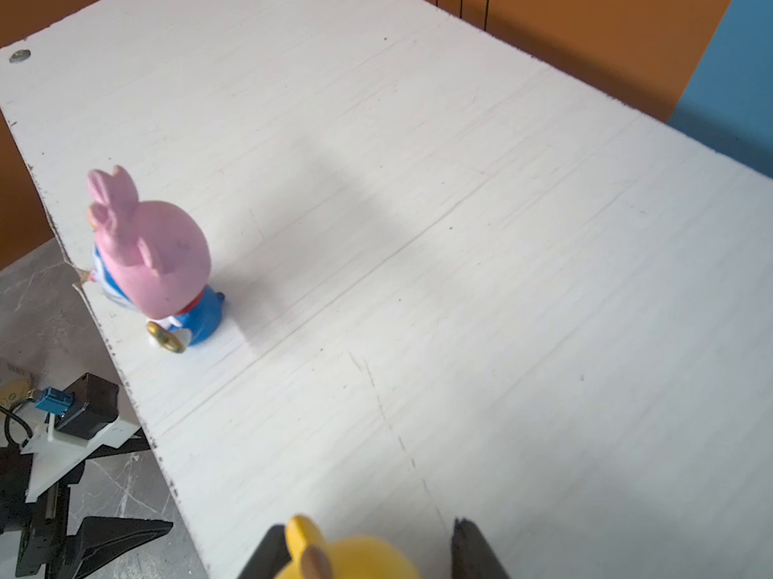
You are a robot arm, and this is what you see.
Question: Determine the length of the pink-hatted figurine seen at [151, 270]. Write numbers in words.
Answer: Two inches

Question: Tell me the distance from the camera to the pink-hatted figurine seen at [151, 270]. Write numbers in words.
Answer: Four inches

